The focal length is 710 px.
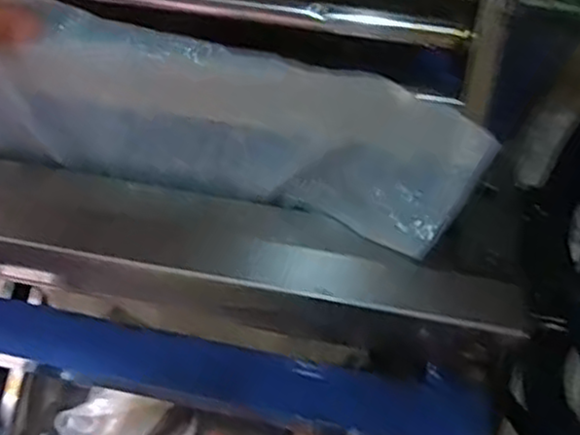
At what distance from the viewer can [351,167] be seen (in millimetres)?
367

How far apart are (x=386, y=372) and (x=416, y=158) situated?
0.435ft

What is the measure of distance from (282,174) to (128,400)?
347 millimetres

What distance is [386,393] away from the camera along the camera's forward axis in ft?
1.377

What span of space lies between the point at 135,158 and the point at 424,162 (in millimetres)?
154

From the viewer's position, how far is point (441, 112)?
34.3cm

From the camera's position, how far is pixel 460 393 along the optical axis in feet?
1.325

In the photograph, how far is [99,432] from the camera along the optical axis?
2.068 ft

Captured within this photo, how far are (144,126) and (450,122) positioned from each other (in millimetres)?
158

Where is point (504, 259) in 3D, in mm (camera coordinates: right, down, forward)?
(103, 18, 367)

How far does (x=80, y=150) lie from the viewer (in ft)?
1.248

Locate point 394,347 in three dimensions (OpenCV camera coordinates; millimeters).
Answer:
(56, 70, 418)

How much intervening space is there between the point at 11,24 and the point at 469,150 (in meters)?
0.228

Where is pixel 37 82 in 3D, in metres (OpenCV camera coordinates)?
(-0.134, -0.072, 0.356)

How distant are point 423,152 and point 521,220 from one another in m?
0.079

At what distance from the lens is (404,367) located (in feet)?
1.365

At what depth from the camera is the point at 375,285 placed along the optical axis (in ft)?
1.300

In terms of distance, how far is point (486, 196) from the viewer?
38.9cm
